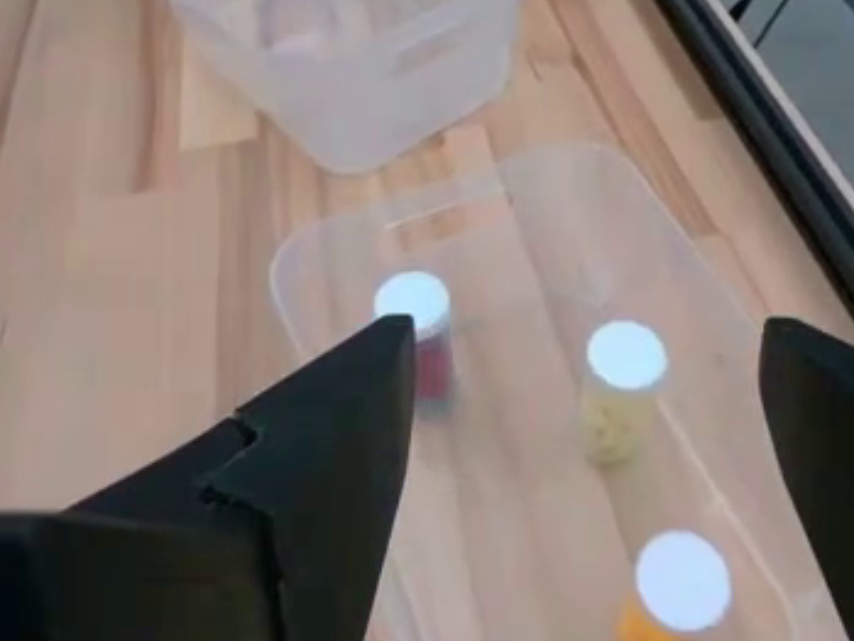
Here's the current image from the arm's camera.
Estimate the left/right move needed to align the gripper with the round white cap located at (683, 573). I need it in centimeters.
right: 3.4
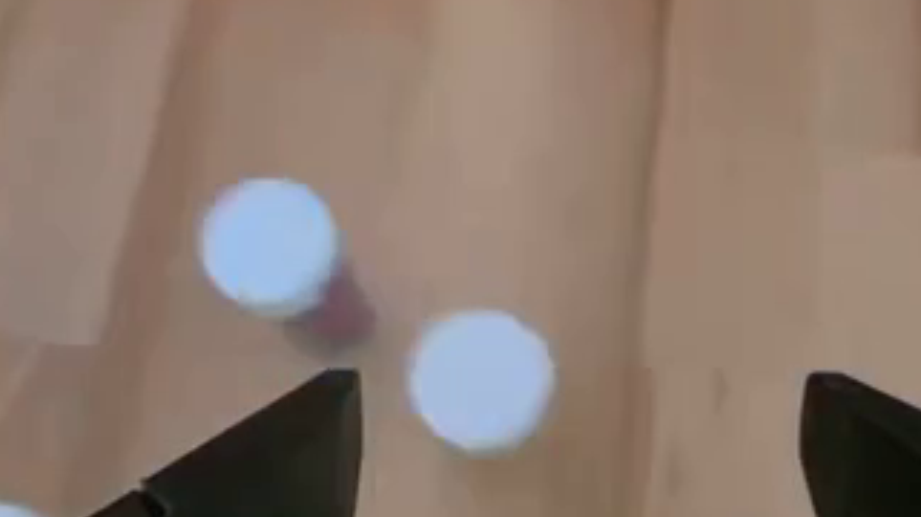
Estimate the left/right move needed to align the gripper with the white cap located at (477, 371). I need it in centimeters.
left: 1.6
